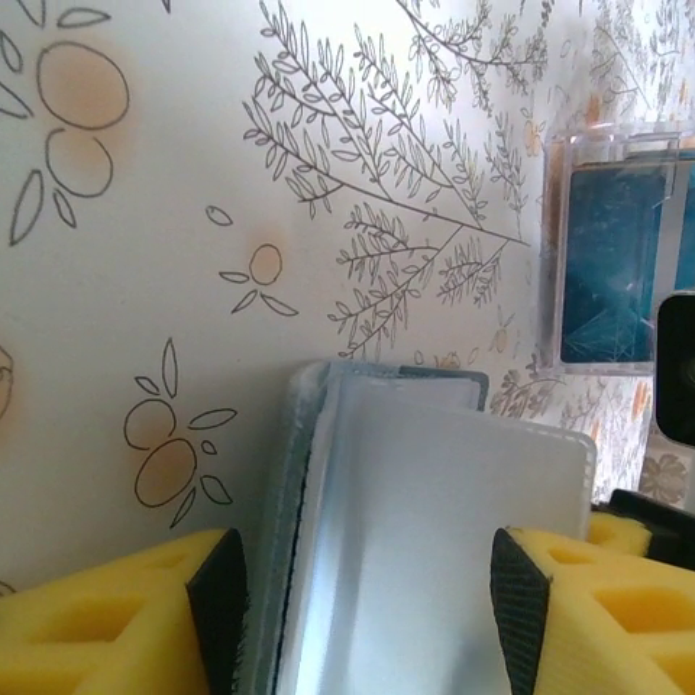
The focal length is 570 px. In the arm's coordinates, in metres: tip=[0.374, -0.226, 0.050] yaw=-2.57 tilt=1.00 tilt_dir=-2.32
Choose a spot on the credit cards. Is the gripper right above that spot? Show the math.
Credit cards: at (620, 261)
Going straight down, the gripper lands at: (232, 499)
Gap right in the image ≈ 0.190 m
Gap up in the image ≈ 0.033 m
Image right, in the arm's axes = (cos(yaw), sin(yaw)) = (cos(-2.57), sin(-2.57)) = (-0.841, -0.541)
Image up, in the arm's axes = (-sin(yaw), cos(yaw)) = (0.541, -0.841)
Move = gap right × image right + gap up × image up = 0.190 × (-0.841, -0.541) + 0.033 × (0.541, -0.841) = (-0.142, -0.131) m
Goal = tip + move = (0.374, -0.226) + (-0.142, -0.131) = (0.232, -0.357) m
Length of the move = √((-0.142)² + (-0.131)²) = 0.193 m
Lined up (within 0.02 m)? 0.193 ≥ 0.02, so no
